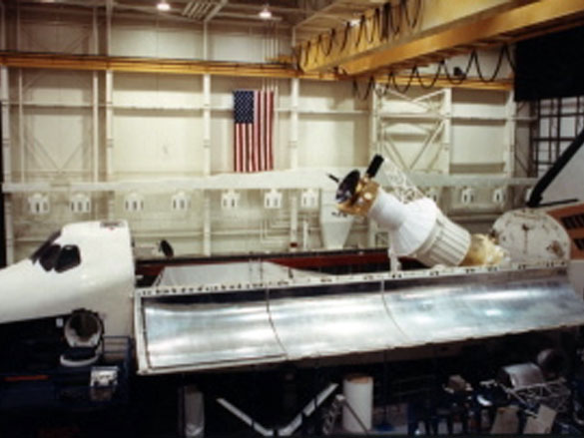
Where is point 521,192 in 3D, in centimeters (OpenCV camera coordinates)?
(777, -91, 2155)

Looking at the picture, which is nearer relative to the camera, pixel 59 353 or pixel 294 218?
pixel 59 353

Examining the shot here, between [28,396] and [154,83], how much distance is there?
36.3 feet

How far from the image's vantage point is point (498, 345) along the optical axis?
11.1 metres

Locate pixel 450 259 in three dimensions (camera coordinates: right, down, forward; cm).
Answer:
(278, 72, 1118)

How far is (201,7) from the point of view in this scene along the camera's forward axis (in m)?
16.5

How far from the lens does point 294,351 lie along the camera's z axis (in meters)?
8.67

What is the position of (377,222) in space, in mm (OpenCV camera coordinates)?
(1488, 70, 11075)

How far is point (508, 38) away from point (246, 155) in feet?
26.8

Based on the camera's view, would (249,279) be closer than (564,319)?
No

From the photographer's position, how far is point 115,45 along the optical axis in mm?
17142

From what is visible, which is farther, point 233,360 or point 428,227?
point 428,227

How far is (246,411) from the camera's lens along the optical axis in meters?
9.63

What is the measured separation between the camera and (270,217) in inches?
734

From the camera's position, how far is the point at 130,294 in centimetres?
908

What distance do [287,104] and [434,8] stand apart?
8.72 metres

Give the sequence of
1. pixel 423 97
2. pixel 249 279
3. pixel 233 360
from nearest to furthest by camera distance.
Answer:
pixel 233 360
pixel 249 279
pixel 423 97

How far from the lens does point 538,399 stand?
891 centimetres

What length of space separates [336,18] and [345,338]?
33.4 ft

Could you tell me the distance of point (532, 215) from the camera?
12065 mm

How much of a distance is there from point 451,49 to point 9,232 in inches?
460

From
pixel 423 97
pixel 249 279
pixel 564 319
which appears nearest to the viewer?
pixel 564 319

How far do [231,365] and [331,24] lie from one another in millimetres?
12333
